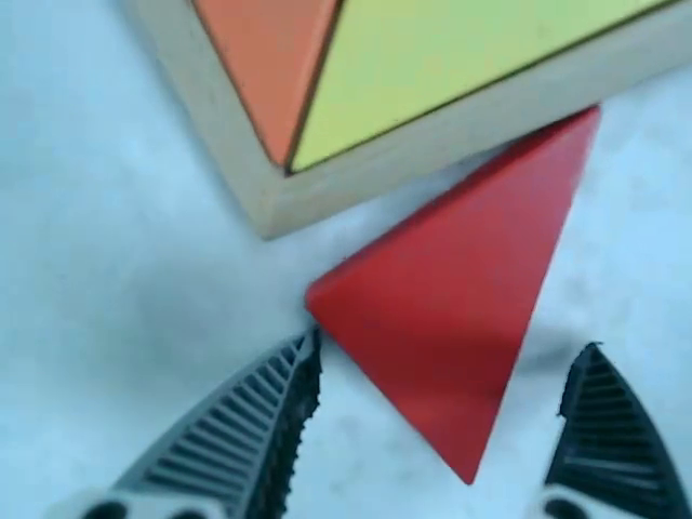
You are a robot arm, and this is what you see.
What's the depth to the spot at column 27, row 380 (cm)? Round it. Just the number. 12
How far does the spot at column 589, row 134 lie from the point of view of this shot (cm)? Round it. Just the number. 9
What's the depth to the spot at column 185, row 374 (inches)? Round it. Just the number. 5
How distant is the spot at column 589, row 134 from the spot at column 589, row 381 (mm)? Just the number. 49
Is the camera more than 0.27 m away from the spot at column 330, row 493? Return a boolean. false
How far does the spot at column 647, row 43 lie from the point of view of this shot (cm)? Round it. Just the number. 9
